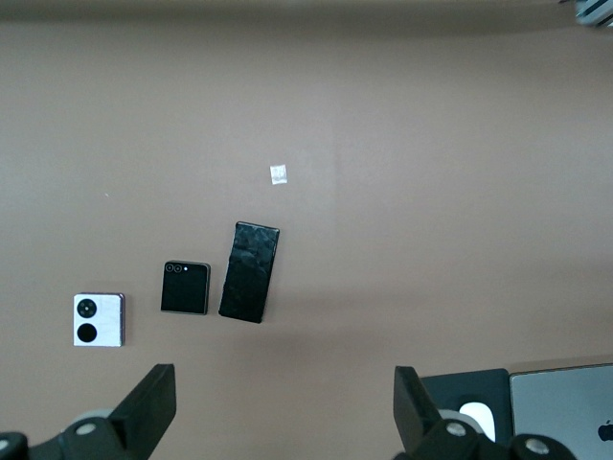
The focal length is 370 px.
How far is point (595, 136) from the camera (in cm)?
61.1
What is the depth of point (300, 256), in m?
0.613
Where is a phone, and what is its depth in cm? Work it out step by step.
Position in the image: (254, 246)
Endpoints: (239, 319), (258, 225)
Span in the image = √((258 - 239)² + (319 - 225)²) = 96 px
True span ≈ 15.7 cm
Depth = focal length · true span / span in the image = 370 · 15.7 / 96 = 60.5 cm
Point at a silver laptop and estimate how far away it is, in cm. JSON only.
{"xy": [565, 404], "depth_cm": 62.5}
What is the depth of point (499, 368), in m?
0.627
